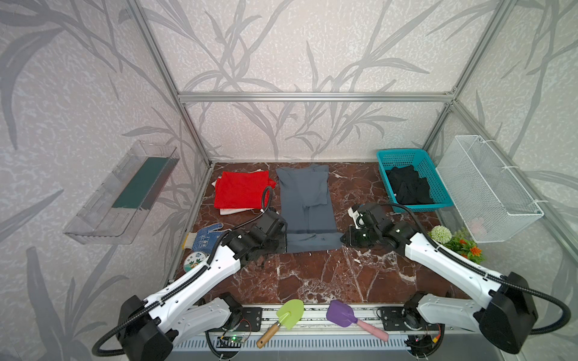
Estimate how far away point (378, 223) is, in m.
0.617
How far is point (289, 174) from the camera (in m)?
1.165
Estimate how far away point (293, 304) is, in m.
0.784
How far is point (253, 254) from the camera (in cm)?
52.7
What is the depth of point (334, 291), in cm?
81.4
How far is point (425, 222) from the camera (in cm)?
100.1
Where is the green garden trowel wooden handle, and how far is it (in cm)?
(290, 312), 76.2 cm
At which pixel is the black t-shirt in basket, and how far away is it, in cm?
(406, 184), 106.7 cm
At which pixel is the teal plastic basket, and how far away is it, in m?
(425, 166), 1.115 m
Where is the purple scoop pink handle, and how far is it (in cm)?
(341, 313), 74.6 cm
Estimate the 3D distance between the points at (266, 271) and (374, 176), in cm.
72.2
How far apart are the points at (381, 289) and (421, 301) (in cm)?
19.0
